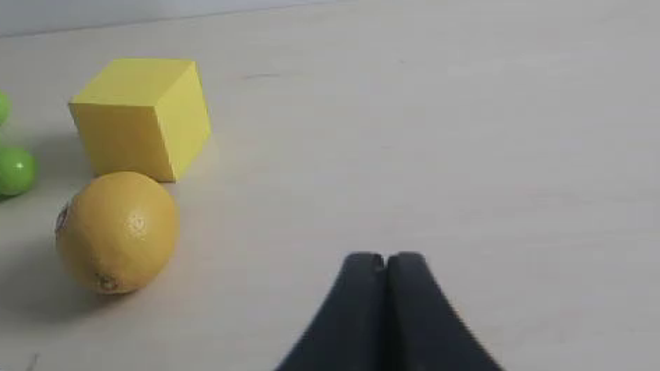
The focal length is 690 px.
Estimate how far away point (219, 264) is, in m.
0.38
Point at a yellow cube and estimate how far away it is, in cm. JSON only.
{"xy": [141, 116], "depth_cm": 42.4}
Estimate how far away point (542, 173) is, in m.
0.43
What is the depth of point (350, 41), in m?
0.60
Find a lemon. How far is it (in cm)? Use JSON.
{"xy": [117, 230], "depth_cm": 33.7}
